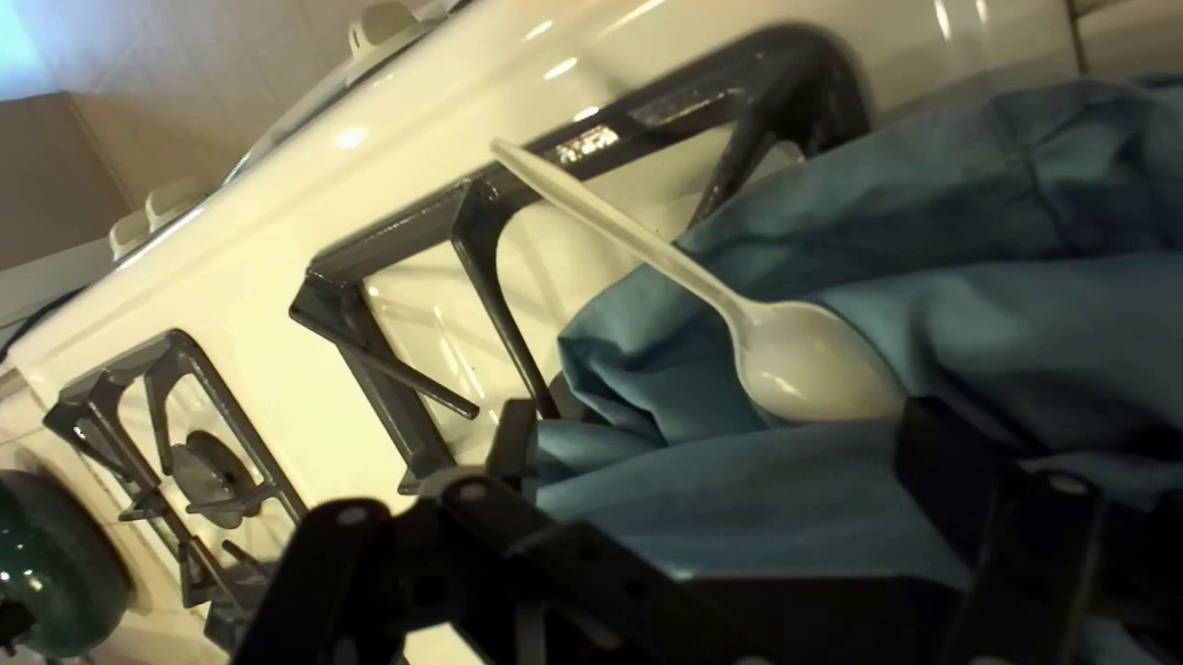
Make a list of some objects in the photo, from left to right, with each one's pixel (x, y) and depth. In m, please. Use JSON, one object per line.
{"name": "dark green pot", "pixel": [56, 562], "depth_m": 0.665}
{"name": "black stove grate", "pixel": [86, 414], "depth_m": 0.532}
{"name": "black stove grate", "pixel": [776, 84], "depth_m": 0.179}
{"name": "white plastic spoon", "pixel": [798, 361], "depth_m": 0.170}
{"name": "blue cloth", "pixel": [1015, 260], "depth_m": 0.168}

